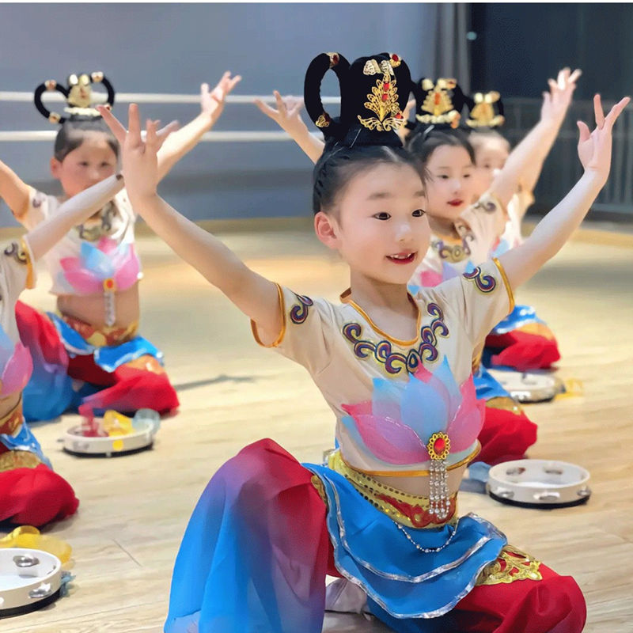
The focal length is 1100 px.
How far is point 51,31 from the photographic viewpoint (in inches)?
283

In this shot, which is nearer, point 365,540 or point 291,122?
point 365,540

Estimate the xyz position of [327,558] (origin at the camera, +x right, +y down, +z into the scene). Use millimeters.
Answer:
(17, 357, 1625)

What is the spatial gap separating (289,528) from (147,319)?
9.98 feet

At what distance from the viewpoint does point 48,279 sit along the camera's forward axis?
5.53m

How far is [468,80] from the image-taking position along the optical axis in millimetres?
7883

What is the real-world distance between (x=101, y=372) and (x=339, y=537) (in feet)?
5.40

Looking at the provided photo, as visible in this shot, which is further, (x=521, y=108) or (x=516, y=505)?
(x=521, y=108)

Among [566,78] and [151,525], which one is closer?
[151,525]

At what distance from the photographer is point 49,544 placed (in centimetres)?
207

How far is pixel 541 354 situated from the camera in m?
3.48

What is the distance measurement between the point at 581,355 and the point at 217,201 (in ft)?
15.1

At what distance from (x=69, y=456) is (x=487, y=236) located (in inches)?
48.0

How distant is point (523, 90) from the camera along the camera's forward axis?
783 centimetres

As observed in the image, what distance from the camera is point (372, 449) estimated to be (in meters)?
1.65

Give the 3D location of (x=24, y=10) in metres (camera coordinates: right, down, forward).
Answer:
(-1.88, -1.97, 7.10)

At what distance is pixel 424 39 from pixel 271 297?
6752mm

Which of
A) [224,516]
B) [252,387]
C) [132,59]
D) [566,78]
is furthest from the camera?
[132,59]

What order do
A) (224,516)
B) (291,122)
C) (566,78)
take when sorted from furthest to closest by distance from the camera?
(566,78)
(291,122)
(224,516)

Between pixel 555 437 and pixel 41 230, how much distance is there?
1364mm

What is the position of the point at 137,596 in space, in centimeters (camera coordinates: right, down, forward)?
(-30, 47, 186)

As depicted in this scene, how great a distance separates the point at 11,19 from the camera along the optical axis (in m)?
7.05

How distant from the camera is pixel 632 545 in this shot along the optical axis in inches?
81.0
